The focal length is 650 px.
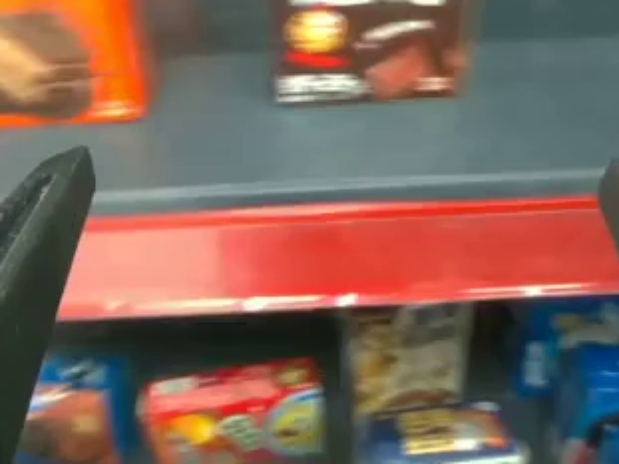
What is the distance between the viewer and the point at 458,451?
0.420 m

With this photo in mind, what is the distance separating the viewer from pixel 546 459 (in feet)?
1.855

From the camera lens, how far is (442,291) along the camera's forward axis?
0.245 m

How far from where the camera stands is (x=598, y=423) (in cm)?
51.1

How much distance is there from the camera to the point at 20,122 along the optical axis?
271 mm
